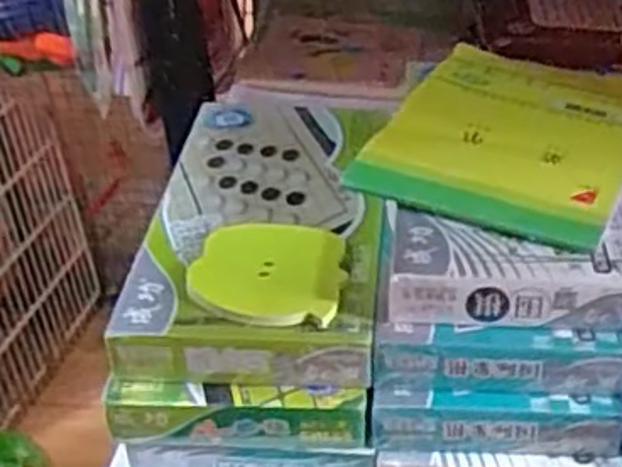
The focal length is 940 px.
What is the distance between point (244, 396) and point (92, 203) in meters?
1.18

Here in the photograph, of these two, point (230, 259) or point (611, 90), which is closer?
point (230, 259)

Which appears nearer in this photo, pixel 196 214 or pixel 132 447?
pixel 132 447

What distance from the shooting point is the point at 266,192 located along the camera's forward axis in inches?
20.08

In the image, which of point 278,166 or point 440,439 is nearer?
point 440,439

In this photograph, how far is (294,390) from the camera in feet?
1.40

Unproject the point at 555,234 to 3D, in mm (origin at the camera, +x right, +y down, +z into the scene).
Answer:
(111, 0, 421)

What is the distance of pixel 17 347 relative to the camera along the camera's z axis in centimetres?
139.5

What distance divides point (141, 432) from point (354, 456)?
3.76 inches

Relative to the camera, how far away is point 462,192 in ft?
1.47

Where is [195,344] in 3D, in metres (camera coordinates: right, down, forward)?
(-0.049, 0.048, 0.419)

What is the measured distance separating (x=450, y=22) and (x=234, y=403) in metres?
0.40

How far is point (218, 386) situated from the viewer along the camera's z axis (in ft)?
1.41

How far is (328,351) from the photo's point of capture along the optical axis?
1.358ft

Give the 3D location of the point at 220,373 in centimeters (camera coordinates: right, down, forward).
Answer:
(-3.9, 6.2, 42.6)

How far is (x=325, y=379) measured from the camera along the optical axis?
0.42 meters

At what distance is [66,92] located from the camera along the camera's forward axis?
1407mm

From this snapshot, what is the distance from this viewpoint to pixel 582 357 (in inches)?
15.87

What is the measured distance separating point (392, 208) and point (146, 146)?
1.06 metres

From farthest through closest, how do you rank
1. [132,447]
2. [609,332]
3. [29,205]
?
[29,205] → [132,447] → [609,332]

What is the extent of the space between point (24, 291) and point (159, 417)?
1.02 m

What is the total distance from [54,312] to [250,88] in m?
0.93

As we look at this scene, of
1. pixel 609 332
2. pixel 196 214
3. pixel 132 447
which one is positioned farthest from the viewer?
pixel 196 214
